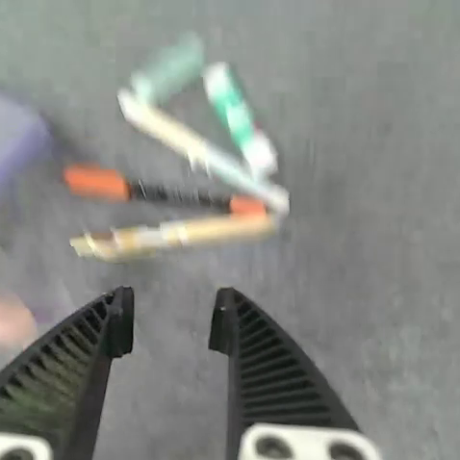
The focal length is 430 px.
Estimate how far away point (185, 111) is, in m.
0.345
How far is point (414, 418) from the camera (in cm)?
30.6
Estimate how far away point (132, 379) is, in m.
0.298
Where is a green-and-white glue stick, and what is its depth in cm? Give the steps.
Position in the image: (224, 93)
Edge pixels: (209, 66), (269, 174)
Span in pixels = √((269 − 209)² + (174 − 66)²) = 124 px
True span ≈ 10.2 cm
Distance from the camera = focal length × true span ÷ span in pixels = 430 × 10.2 ÷ 124 = 35.4 cm
